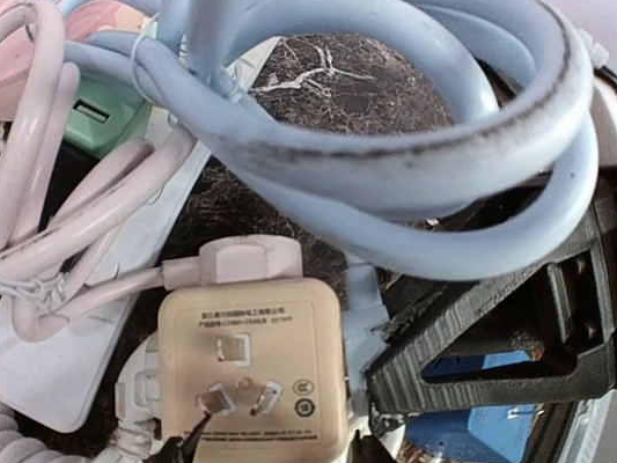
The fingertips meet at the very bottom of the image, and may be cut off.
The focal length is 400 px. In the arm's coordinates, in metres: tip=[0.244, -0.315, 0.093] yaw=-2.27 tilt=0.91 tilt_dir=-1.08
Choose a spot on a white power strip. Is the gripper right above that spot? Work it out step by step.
White power strip: pixel (46, 380)
Going straight down, the gripper lands at: (266, 452)
Error right in the picture ≈ -0.066 m
Error up in the picture ≈ 0.018 m
Picture right, in the arm's axes = (cos(yaw), sin(yaw)) = (cos(-2.27), sin(-2.27)) = (-0.644, -0.765)
Picture up, in the arm's axes = (-sin(yaw), cos(yaw)) = (0.765, -0.644)
Move = error right · picture right + error up · picture up = -0.066 · (-0.644, -0.765) + 0.018 · (0.765, -0.644) = (0.056, 0.039) m
New position = tip + move = (0.244, -0.315) + (0.056, 0.039) = (0.300, -0.276) m
Distance to move = √(0.056² + 0.039²) = 0.068 m
Lined up (within 0.02 m)? 0.068 ≥ 0.02, so no
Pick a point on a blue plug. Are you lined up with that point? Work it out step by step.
Blue plug: pixel (489, 434)
Going straight down, the gripper lands at: (266, 452)
Error right in the picture ≈ 0.118 m
Error up in the picture ≈ -0.009 m, ignoring height (the point only appears above the landing spot because of the viewpoint)
Picture right, in the arm's axes = (cos(yaw), sin(yaw)) = (cos(-2.27), sin(-2.27)) = (-0.644, -0.765)
Picture up, in the arm's axes = (-sin(yaw), cos(yaw)) = (0.765, -0.644)
Move = error right · picture right + error up · picture up = 0.118 · (-0.644, -0.765) + (-0.009) · (0.765, -0.644) = (-0.083, -0.084) m
New position = tip + move = (0.244, -0.315) + (-0.083, -0.084) = (0.161, -0.399) m
Distance to move = √((-0.083)² + (-0.084)²) = 0.118 m
Lined up (within 0.02 m)? 0.118 ≥ 0.02, so no
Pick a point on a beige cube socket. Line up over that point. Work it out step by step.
Beige cube socket: pixel (252, 353)
Going straight down, the gripper lands at: (266, 452)
Error right in the picture ≈ -0.004 m
Error up in the picture ≈ 0.028 m
Picture right, in the arm's axes = (cos(yaw), sin(yaw)) = (cos(-2.27), sin(-2.27)) = (-0.644, -0.765)
Picture up, in the arm's axes = (-sin(yaw), cos(yaw)) = (0.765, -0.644)
Move = error right · picture right + error up · picture up = -0.004 · (-0.644, -0.765) + 0.028 · (0.765, -0.644) = (0.024, -0.015) m
New position = tip + move = (0.244, -0.315) + (0.024, -0.015) = (0.268, -0.330) m
Distance to move = √(0.024² + (-0.015)²) = 0.028 m
Already lined up (within 0.02 m)? 0.028 ≥ 0.02, so no
